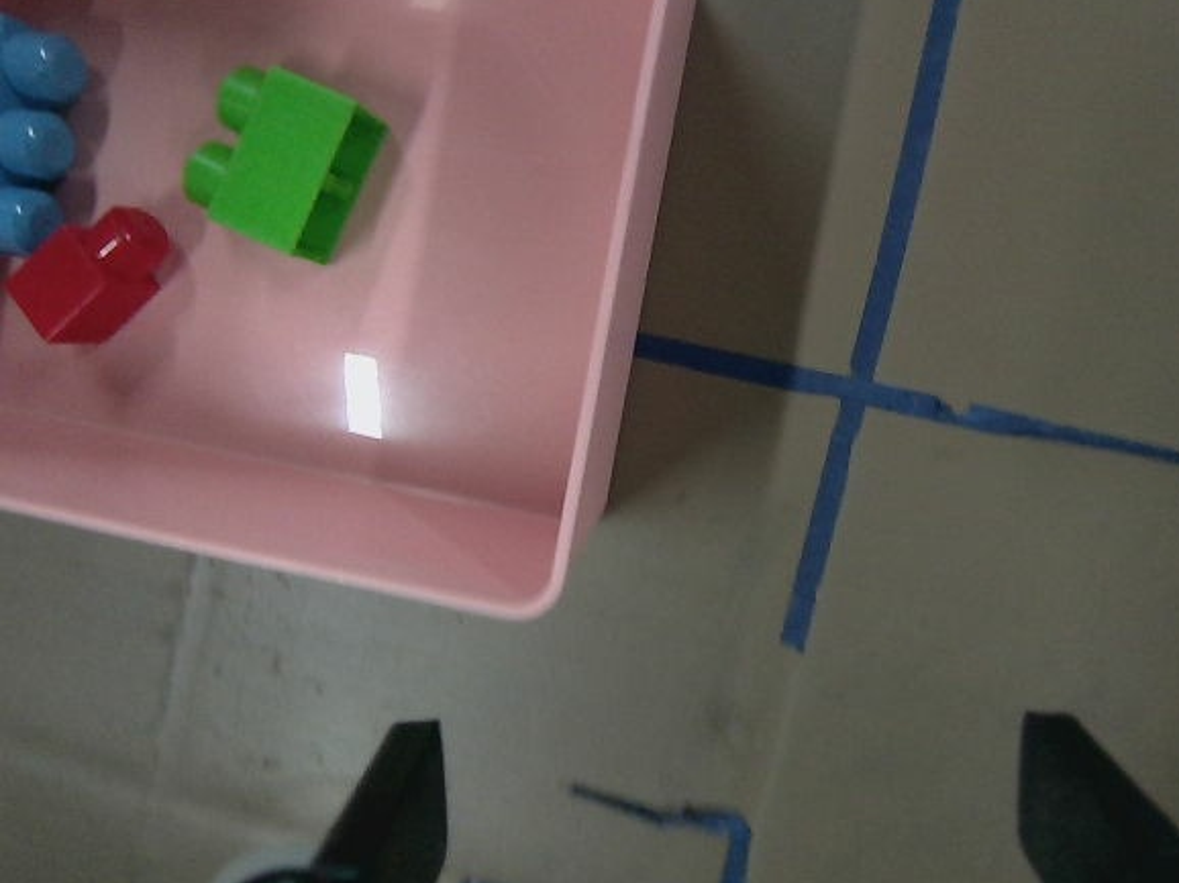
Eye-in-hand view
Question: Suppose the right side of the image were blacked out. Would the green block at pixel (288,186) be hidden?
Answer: no

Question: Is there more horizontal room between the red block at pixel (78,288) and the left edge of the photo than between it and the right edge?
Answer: no

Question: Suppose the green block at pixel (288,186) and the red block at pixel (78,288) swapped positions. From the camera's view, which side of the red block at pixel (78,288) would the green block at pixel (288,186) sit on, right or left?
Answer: left

